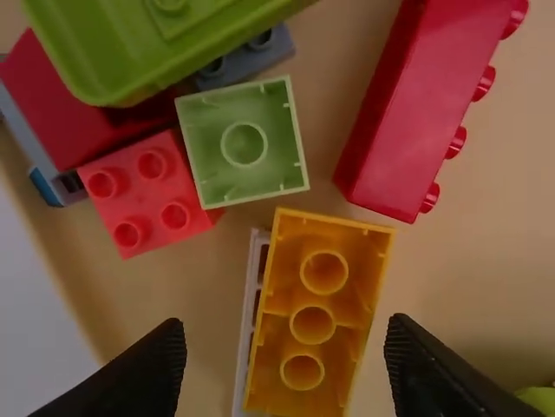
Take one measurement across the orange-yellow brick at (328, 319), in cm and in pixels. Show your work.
Actual size: about 3.1 cm
Edge pixels: (259, 307), (369, 327)
Apparent size = sqrt((369 - 259)^2 + (327 - 307)^2) = 112 px
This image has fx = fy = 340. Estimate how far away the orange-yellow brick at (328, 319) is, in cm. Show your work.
Distance from the camera = focal length * actual size / apparent size = 340 * 3.1 / 112 = 9.4 cm
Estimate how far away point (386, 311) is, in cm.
13.4
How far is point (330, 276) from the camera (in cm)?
9.8
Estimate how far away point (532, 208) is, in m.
0.122
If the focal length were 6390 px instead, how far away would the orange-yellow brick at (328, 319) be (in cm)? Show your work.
Distance from the camera = focal length * actual size / apparent size = 6390 * 3.1 / 112 = 176.9 cm
